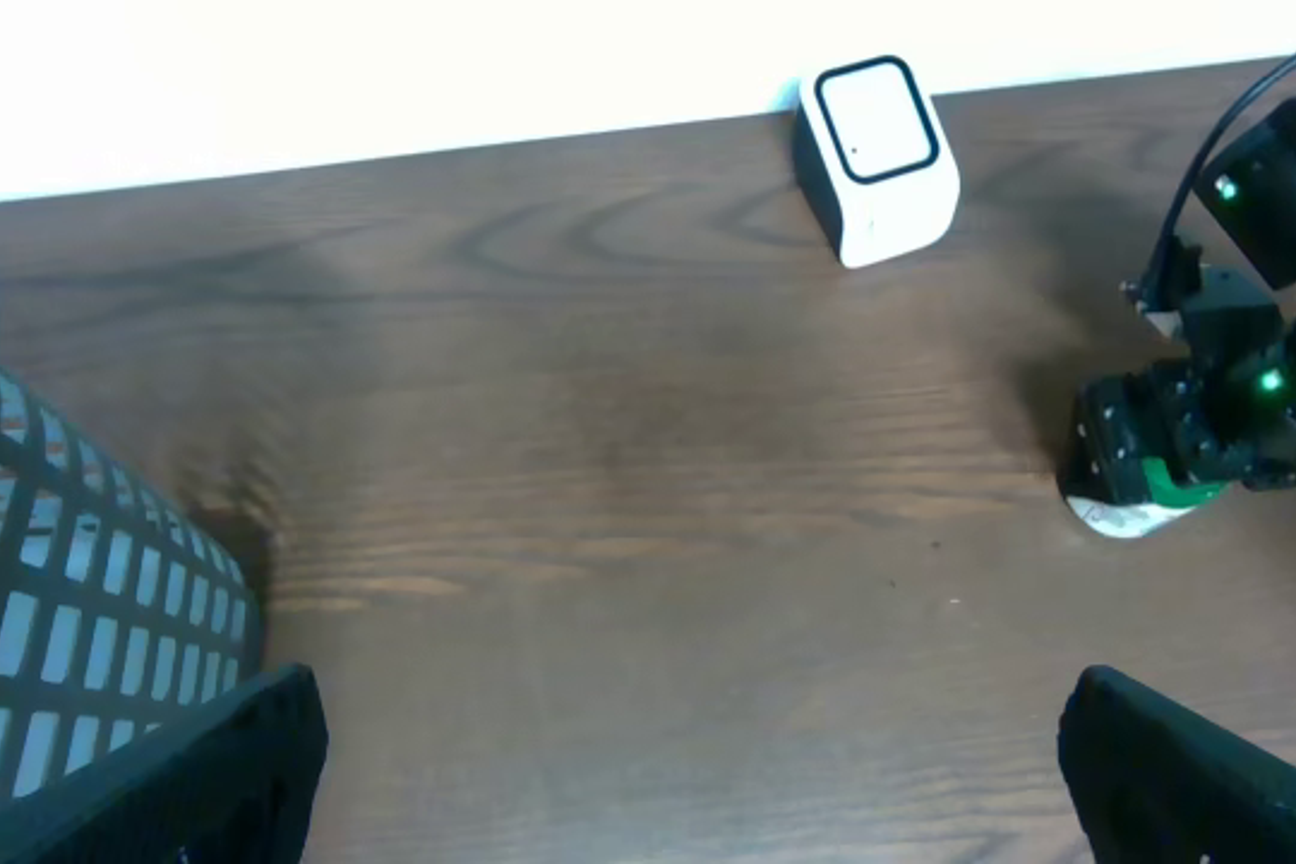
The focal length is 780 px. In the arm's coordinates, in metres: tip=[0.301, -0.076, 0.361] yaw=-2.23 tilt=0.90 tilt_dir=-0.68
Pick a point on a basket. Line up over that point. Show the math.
Basket: pixel (87, 622)
Spot straight below the gripper: (667, 779)
Offset right in the image ≈ -0.218 m
Offset up in the image ≈ 0.048 m
Image right, in the arm's axes = (cos(yaw), sin(yaw)) = (cos(-2.23), sin(-2.23)) = (-0.612, -0.790)
Image up, in the arm's axes = (-sin(yaw), cos(yaw)) = (0.790, -0.612)
Move = offset right * image right + offset up * image up = -0.218 * (-0.612, -0.790) + 0.048 * (0.790, -0.612) = (0.171, 0.143) m
Goal = tip + move = (0.301, -0.076) + (0.171, 0.143) = (0.472, 0.067) m
Distance to move = sqrt(0.171^2 + 0.143^2) = 0.223 m
Already lined up (within 0.02 m)? 0.223 >= 0.02, so no
